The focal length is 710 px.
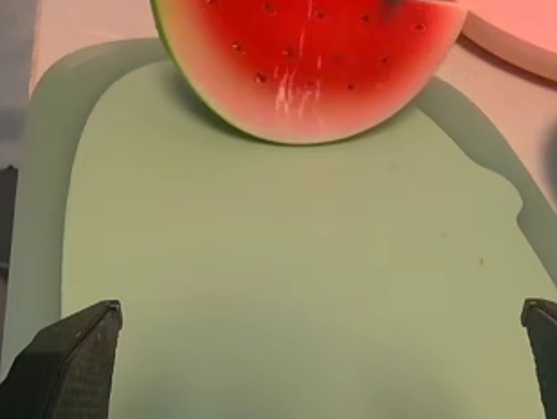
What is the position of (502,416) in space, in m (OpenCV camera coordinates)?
(0.074, 0.068, 0.230)

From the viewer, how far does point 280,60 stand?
0.988 ft

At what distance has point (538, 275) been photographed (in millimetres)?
283

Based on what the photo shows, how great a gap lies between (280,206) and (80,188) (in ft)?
0.256

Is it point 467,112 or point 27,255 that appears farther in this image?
point 467,112

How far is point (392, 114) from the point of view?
321 millimetres

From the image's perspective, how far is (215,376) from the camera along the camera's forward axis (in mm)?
220

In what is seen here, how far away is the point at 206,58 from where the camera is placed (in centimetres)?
29.3

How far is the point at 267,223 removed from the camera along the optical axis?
27.9 centimetres

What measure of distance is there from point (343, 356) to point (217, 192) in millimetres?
88

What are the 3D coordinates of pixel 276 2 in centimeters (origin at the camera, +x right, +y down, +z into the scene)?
(-0.1, -8.2, 29.4)

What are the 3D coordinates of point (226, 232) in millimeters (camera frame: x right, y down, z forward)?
(-20, 9, 270)

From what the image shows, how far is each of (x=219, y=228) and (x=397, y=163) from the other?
0.097m

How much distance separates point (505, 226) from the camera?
0.304m

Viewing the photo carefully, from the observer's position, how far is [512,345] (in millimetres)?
254

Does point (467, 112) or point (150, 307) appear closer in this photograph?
point (150, 307)

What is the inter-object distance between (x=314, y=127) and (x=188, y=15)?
71 mm

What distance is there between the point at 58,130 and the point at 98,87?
37 mm

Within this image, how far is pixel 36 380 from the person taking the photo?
96mm

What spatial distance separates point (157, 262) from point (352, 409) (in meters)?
0.085
